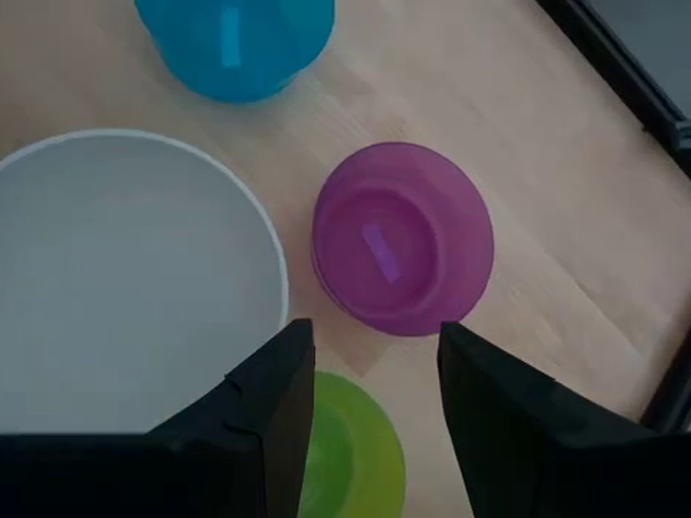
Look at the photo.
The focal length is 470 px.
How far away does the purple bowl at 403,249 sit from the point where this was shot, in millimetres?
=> Approximately 326 millimetres.
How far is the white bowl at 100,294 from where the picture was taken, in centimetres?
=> About 27.1 centimetres from the camera.
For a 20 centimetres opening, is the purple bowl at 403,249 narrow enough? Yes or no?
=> Yes
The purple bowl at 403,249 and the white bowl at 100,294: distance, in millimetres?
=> Around 195 millimetres, point to point.
